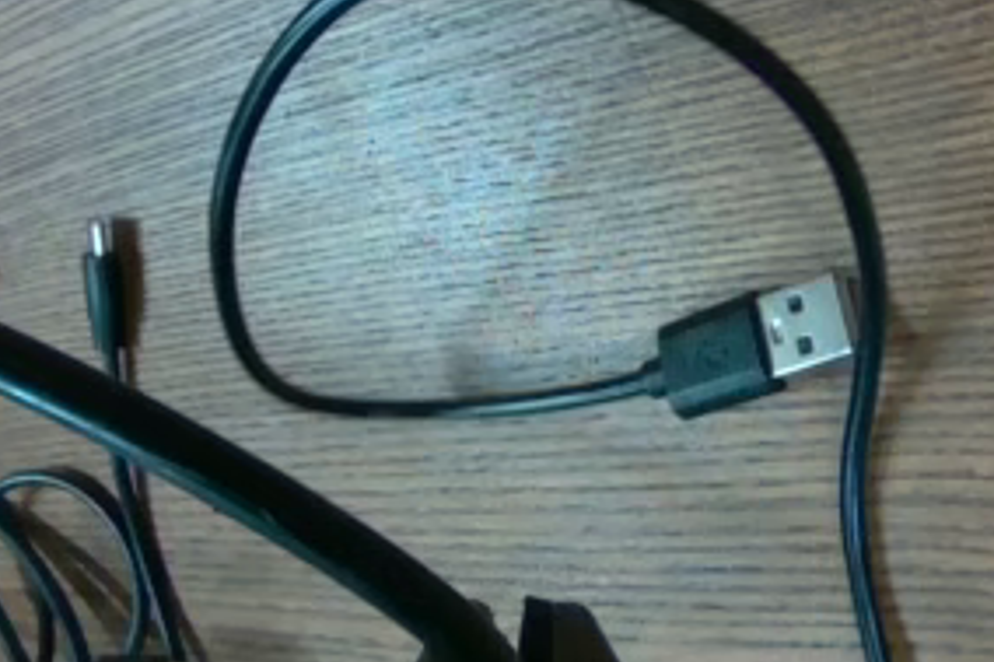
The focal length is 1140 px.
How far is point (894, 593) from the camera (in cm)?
15.8
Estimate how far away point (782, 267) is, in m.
0.163
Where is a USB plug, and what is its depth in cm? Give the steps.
Location: (764, 334)
Edge pixels: (660, 376), (852, 312)
Span in pixels = √((852 - 660)² + (376 - 312)²) = 202 px
True span ≈ 3.0 cm
Distance from the camera = focal length × true span / span in pixels = 1140 × 3.0 / 202 = 16.9 cm
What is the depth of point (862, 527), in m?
0.158
